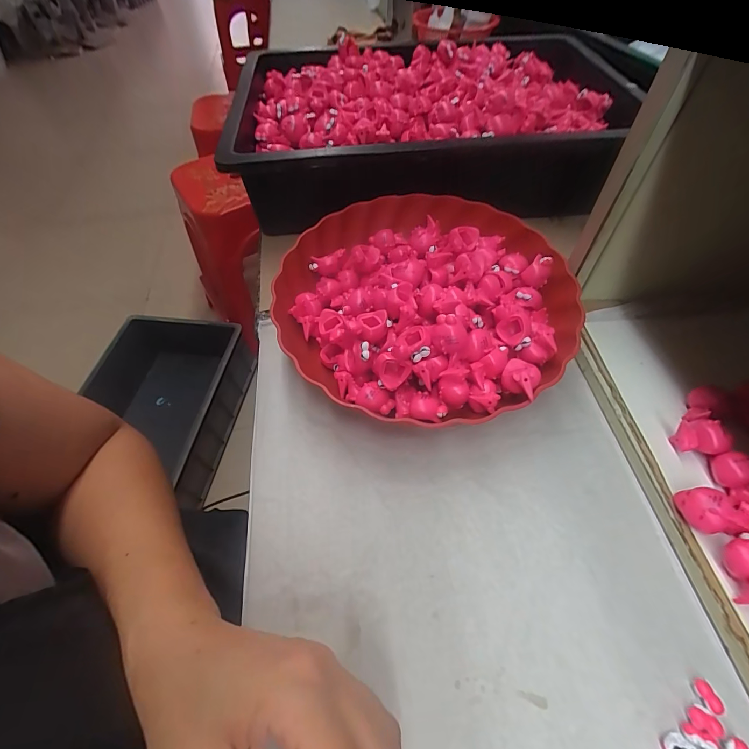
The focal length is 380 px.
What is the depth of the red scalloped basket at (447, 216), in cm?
32.6
